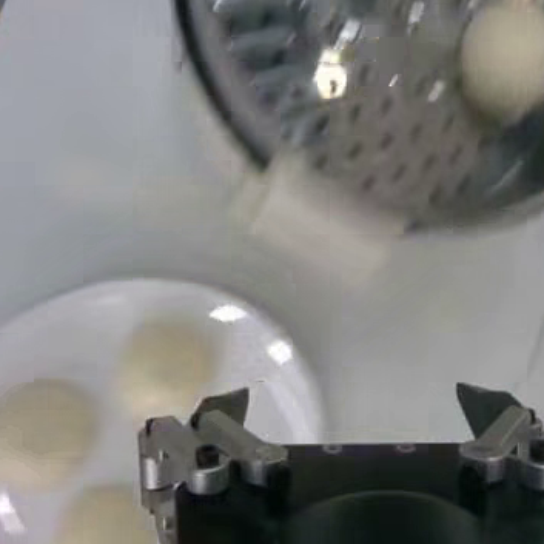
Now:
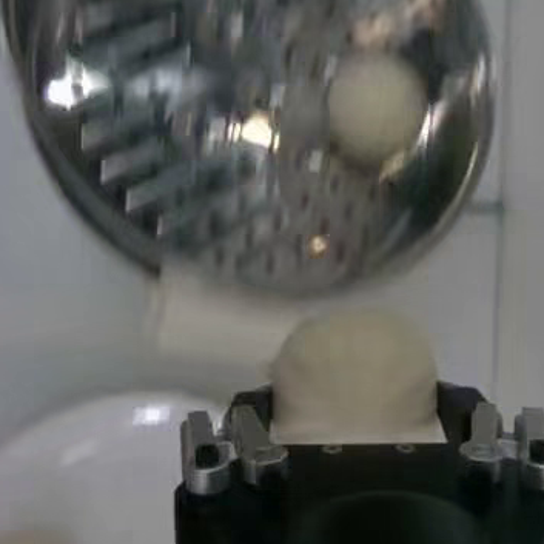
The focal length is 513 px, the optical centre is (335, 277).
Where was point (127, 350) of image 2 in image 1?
[189, 240]
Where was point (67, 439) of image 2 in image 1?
[115, 310]
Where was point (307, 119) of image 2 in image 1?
[440, 46]
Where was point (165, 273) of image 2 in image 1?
[274, 166]
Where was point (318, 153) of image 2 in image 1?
[441, 85]
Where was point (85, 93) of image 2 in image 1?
out of view
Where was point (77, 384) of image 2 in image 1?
[135, 260]
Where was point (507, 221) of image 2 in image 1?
out of view
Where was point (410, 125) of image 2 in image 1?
out of view
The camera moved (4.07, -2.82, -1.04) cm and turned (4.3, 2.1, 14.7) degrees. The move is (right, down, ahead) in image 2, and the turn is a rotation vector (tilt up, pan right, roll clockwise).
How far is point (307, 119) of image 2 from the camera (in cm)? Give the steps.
In image 1: (440, 46)
Lens distortion: small
Without the rotation = (440, 46) rotated by (-4.3, -2.1, -14.7) degrees = (363, 76)
Disparity in x = 363 - 307 = 56 px
Pixels from centre = 363 - 335 = 28 px
Depth = (focal length * move right - pixels from centre * move ahead) / disparity = (513 * 4.07 - 28 * (-1.04)) / 56 = (2087.91 - (-29.12)) / 56 = 2117.03 / 56 = 37.8 cm
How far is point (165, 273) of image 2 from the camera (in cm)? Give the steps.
In image 1: (274, 166)
Lens distortion: small
Without the rotation = (274, 166) rotated by (-4.3, -2.1, -14.7) degrees = (235, 226)
Disparity in x = 235 - 165 = 70 px
Pixels from centre = 235 - 335 = -100 px
Depth = (focal length * move right - pixels from centre * move ahead) / disparity = (513 * 4.07 - (-100) * (-1.04)) / 70 = (2087.91 - 104) / 70 = 1983.91 / 70 = 28.3 cm
